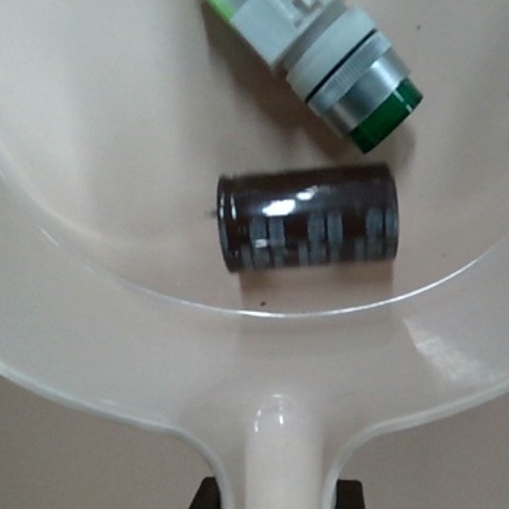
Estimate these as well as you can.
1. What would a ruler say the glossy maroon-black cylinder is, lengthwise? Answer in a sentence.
The estimate for the length of the glossy maroon-black cylinder is 0.053 m.
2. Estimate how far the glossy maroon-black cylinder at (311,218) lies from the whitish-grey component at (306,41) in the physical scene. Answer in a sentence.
The segment joining the whitish-grey component and the glossy maroon-black cylinder has a length of 0.049 m.
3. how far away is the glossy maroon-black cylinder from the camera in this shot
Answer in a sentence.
Measured from the camera, the glossy maroon-black cylinder is 0.168 m away.
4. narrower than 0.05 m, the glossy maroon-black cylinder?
Yes
